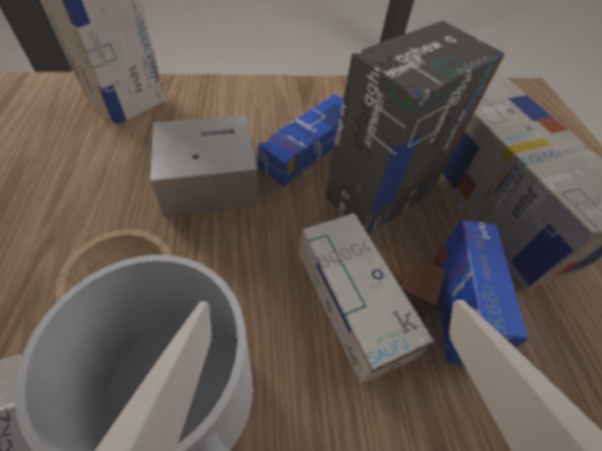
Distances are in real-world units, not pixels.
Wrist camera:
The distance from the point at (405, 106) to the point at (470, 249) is 9.4 cm.
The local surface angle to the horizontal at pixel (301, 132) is 0°.
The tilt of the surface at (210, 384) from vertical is 90°.
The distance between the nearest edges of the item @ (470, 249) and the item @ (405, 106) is 4.4 cm.
